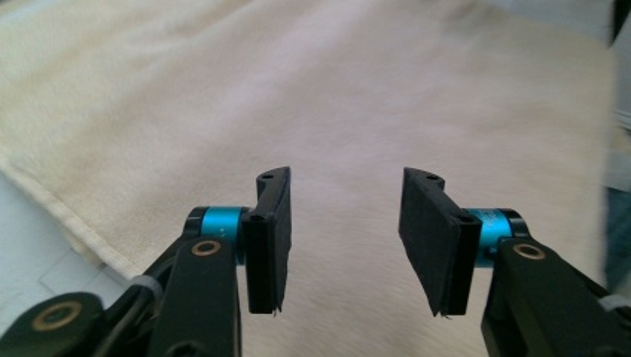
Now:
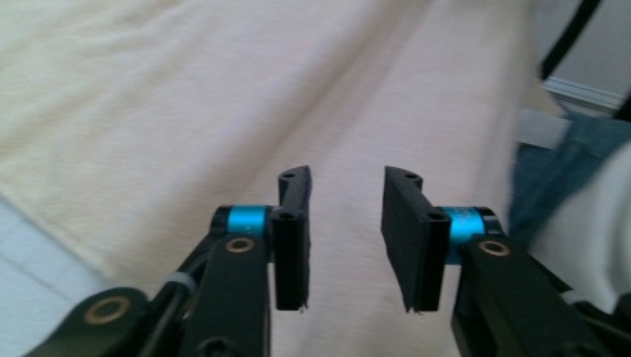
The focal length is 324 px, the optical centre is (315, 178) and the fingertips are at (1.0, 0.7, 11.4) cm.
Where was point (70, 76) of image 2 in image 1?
[118, 88]
